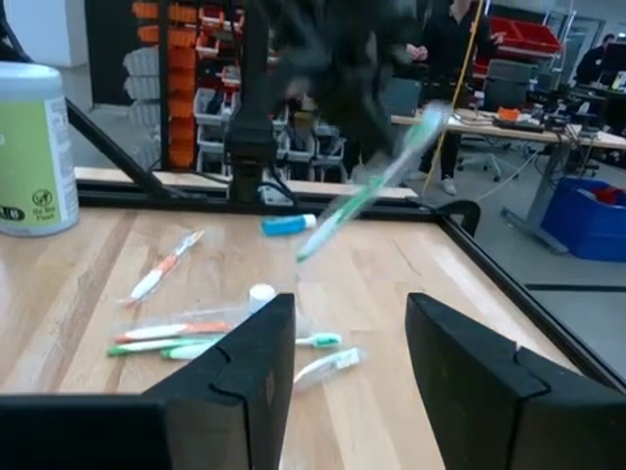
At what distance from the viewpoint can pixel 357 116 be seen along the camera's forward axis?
0.360 m

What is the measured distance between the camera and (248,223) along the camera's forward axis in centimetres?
68.3

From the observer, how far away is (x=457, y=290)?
23.19 inches

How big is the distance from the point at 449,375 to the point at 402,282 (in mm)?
519

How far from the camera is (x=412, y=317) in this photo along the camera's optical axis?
9.9 centimetres

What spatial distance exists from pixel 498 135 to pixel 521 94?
1586 millimetres

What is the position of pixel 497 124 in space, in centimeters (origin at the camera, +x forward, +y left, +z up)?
(241.5, -105.8, 63.2)

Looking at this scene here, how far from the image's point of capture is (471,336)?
0.077 m

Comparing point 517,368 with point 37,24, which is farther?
point 37,24

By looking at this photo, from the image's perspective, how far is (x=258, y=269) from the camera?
56.8cm

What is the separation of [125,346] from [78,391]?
0.060 metres

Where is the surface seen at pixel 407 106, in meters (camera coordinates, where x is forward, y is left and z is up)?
(2.244, -0.503, 0.684)

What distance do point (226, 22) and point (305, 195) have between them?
5.535 ft

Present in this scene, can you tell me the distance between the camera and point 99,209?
2.158 ft

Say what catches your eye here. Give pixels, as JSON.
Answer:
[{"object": "green toothbrush", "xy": [357, 200]}]

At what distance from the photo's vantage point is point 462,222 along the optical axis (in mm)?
803

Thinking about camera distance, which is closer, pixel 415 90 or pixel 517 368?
pixel 517 368

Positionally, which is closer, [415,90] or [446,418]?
[446,418]
